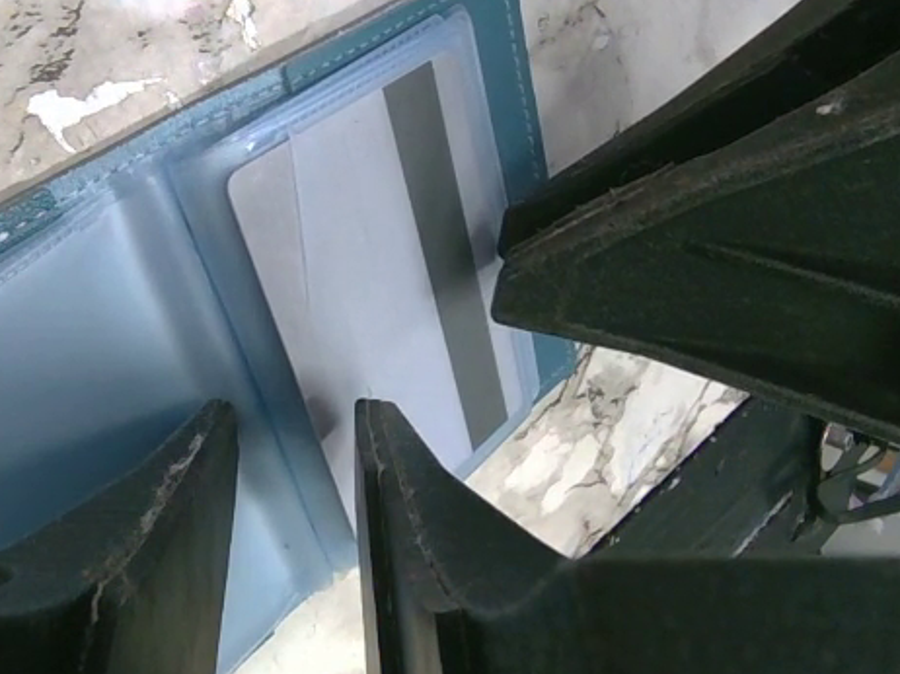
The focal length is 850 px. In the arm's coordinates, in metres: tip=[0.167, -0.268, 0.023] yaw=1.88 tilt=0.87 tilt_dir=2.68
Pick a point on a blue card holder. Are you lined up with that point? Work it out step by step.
Blue card holder: pixel (6, 365)
Spot straight below the gripper: (279, 408)
Error right in the image ≈ -0.047 m
Error up in the image ≈ 0.018 m
Image right, in the arm's axes = (cos(yaw), sin(yaw)) = (cos(1.88), sin(1.88)) = (-0.304, 0.953)
Image up, in the arm's axes = (-sin(yaw), cos(yaw)) = (-0.953, -0.304)
Move = error right × image right + error up × image up = -0.047 × (-0.304, 0.953) + 0.018 × (-0.953, -0.304) = (-0.003, -0.050) m
New position = tip + move = (0.167, -0.268) + (-0.003, -0.050) = (0.164, -0.318) m
Length of the move = √((-0.003)² + (-0.050)²) = 0.050 m
Lined up (within 0.02 m)? 0.050 ≥ 0.02, so no
